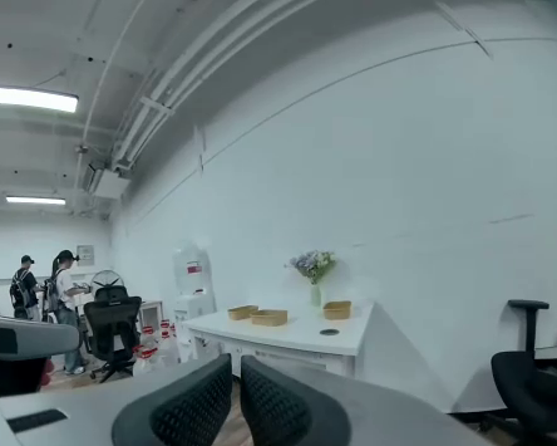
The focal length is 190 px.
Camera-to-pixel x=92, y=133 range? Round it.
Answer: 208 centimeters
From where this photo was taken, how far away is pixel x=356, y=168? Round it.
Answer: 115 centimeters
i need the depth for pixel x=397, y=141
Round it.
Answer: 105 centimeters
